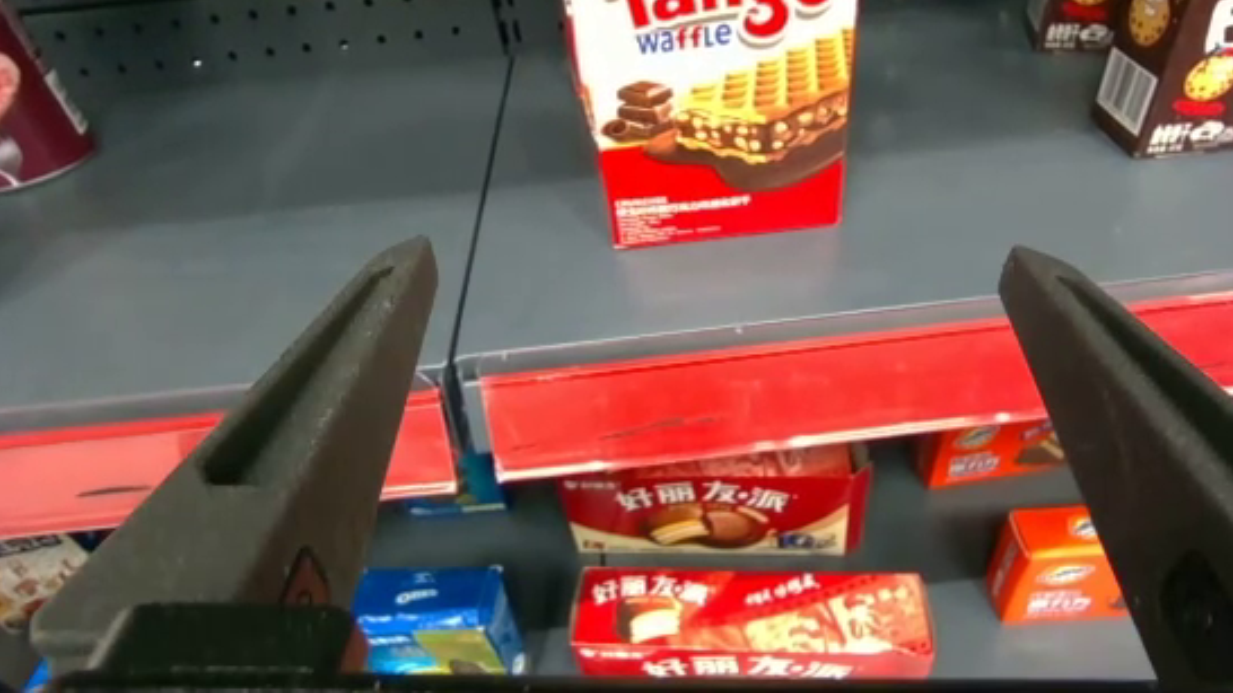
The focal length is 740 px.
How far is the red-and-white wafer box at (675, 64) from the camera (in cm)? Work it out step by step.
Actual span: about 10.6 cm
Edge pixels: (574, 64), (852, 64)
Span in the image = 852 - 574 = 278 px
Depth = focal length * actual span / span in the image = 740 * 10.6 / 278 = 28.2 cm
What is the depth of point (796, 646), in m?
0.481
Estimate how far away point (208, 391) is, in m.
0.268
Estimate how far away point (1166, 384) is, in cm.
8.9
